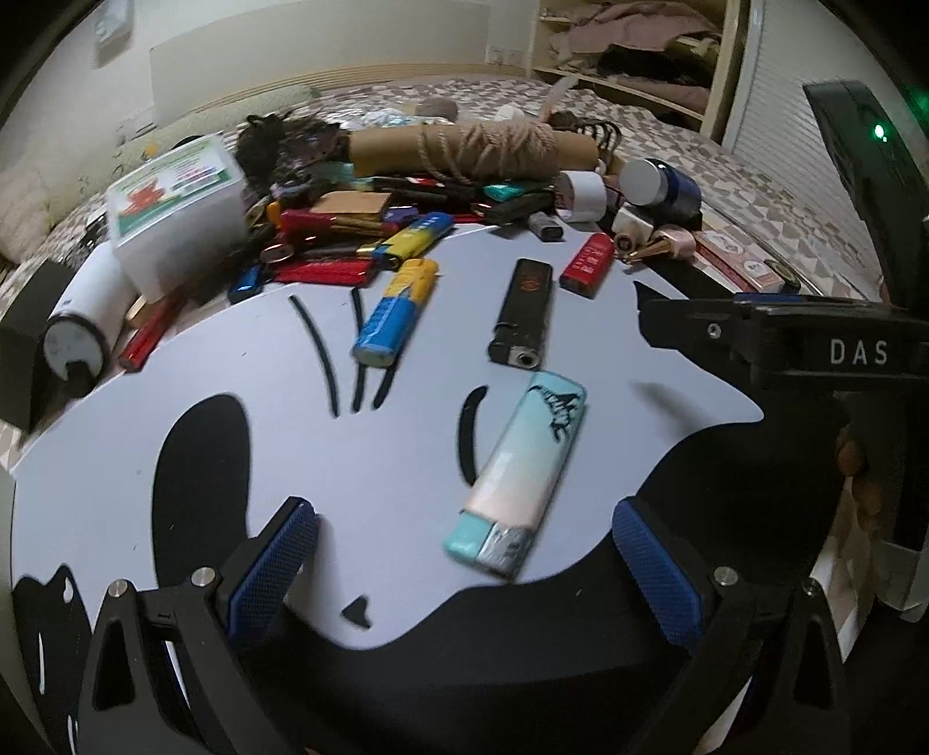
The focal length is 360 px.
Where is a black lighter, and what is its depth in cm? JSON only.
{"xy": [521, 326], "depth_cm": 16.0}
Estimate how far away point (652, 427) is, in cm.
14.0
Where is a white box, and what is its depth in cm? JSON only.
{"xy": [191, 187], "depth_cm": 14.7}
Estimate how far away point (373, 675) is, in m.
0.082
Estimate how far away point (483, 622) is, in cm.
9.4
